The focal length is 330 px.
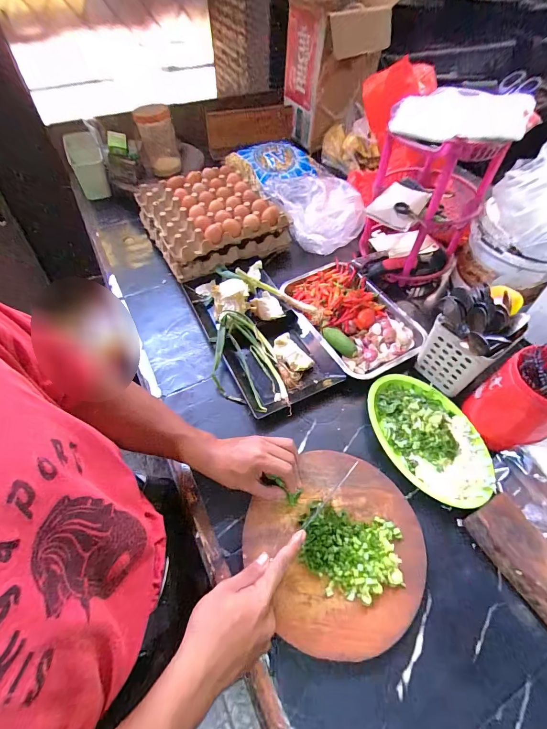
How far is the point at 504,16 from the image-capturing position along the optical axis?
1.579m

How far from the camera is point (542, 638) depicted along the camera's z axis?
1.429 ft

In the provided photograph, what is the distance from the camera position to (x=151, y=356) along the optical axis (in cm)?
67.3

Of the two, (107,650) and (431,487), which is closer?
(107,650)

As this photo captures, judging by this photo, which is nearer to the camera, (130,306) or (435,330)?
(435,330)

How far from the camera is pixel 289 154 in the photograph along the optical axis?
1023 mm

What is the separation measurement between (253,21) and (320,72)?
0.438 meters

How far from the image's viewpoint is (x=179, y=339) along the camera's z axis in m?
0.702

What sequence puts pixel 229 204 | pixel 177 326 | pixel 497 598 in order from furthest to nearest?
pixel 229 204 > pixel 177 326 > pixel 497 598

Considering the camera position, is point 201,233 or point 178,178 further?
point 178,178

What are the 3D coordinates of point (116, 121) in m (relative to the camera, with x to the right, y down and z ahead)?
(-0.476, -0.741, 1.006)

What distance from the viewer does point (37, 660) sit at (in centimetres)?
38.7

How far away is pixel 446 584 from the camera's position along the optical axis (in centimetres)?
46.7

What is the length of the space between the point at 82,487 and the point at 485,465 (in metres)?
0.623

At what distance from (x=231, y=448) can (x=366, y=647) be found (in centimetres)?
30.0

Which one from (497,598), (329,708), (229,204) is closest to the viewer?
(329,708)

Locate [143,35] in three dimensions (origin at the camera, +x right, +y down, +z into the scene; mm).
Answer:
(-568, -1434, 1441)

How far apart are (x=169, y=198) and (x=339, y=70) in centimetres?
69.7

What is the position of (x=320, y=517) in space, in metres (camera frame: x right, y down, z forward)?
(0.070, 0.227, 0.491)

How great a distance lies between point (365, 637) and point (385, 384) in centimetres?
38.1

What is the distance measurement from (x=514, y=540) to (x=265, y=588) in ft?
1.194

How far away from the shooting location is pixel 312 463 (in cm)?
54.8

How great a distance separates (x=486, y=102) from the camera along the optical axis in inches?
23.58
